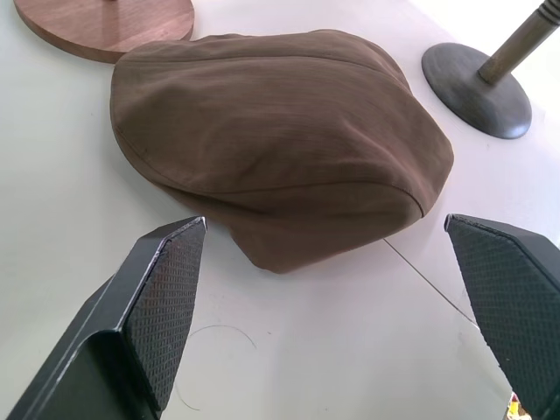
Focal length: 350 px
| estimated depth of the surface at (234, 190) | 7.0in |
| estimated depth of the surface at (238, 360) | 7.4in |
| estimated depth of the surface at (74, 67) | 10.1in |
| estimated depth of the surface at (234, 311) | 7.9in |
